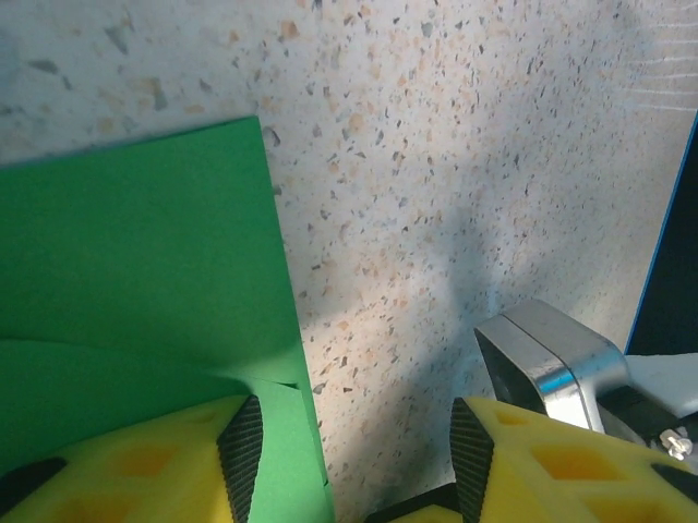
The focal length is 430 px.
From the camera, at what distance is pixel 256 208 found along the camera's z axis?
8.2 cm

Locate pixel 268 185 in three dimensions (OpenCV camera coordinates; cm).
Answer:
(-1.6, -1.5, 8.3)

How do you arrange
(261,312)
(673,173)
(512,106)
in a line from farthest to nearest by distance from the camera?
(673,173)
(512,106)
(261,312)

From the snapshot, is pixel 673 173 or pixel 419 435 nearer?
pixel 419 435

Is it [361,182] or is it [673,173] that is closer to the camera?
[361,182]

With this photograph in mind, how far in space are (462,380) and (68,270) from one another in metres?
0.15

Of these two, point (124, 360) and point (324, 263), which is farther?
point (324, 263)

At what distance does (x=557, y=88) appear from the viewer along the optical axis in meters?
0.17

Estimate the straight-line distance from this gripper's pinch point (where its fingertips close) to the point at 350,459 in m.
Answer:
0.05

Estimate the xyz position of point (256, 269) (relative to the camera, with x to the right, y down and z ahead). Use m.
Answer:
(-0.019, 0.002, 0.086)

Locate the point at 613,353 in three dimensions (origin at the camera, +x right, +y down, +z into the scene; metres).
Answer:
(0.063, 0.022, 0.100)

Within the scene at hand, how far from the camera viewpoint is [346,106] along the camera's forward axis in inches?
3.65

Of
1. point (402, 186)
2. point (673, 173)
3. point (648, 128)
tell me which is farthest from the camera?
point (673, 173)

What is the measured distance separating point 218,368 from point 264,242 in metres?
0.03

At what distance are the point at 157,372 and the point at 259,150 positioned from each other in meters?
0.04

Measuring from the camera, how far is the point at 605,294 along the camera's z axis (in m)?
0.34

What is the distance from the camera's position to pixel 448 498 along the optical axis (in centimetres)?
14.1

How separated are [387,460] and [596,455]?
0.10m

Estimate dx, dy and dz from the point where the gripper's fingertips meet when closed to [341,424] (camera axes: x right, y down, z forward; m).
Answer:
(-0.003, 0.013, 0.030)

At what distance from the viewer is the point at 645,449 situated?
2.56 inches

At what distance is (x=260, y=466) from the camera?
0.10 meters

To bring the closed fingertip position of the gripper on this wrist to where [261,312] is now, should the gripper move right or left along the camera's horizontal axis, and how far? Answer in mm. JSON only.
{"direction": "left", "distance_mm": 20}

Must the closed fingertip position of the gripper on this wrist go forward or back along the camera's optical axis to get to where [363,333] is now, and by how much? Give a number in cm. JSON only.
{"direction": "forward", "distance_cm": 2.6}

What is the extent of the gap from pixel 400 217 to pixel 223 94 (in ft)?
0.20

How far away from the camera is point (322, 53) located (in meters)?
0.09

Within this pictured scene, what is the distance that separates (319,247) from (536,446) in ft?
0.19

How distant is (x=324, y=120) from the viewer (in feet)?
0.29
